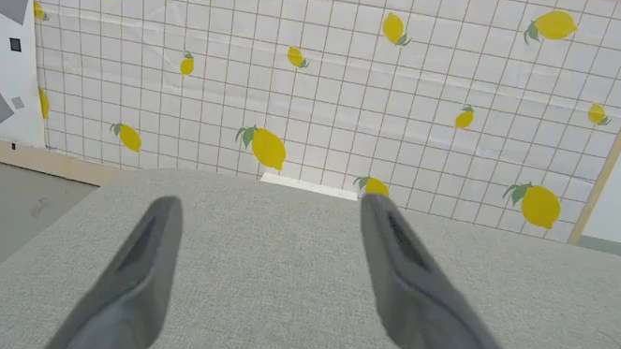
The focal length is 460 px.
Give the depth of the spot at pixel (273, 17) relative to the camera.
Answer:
0.917m.
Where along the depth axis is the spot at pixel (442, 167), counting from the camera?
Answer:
Roughly 1.007m.
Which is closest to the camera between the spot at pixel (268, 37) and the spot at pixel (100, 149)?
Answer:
The spot at pixel (268, 37), it seems.
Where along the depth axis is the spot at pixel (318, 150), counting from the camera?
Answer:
1.022m.
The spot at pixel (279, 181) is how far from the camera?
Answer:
About 1.035m.
